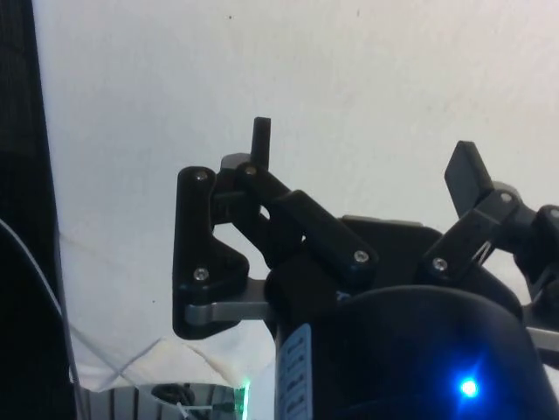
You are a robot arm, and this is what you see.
Looking through the camera, the spot at pixel (x=175, y=374) is about 816 millimeters away.
The distance from the camera to the spot at pixel (x=76, y=200) is 630 millimeters.
The spot at pixel (x=72, y=381) is at a depth of 862 millimeters.
The distance separating the spot at pixel (x=74, y=404) and the spot at pixel (x=72, y=381) is roughly 70 millimeters.
From the viewpoint of this photo, the spot at pixel (x=74, y=404) is 907 millimeters away.
